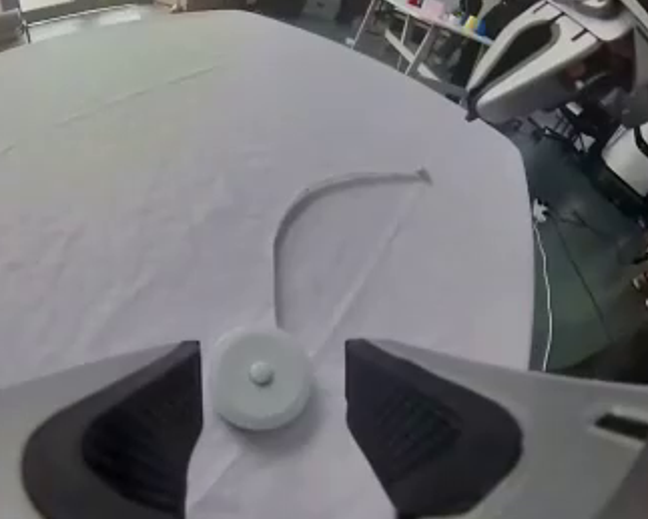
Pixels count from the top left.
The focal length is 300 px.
Question: Quick sanity check: the spot at (283, 419) more than 30 cm out from the camera?
Answer: Nope.

Question: Length of the straight line joining the spot at (283, 419) and the spot at (271, 421)?
Answer: 0.6 cm.

Question: Depth of the spot at (247, 141) from the viewer?
Answer: 25.3 cm.

Question: Which is closer to where the photo was taken from, the spot at (540, 207) or the spot at (123, 163)?
Answer: The spot at (123, 163).

Question: For the log: distance between the spot at (123, 163) and the spot at (554, 233)?
Answer: 241.1 cm.

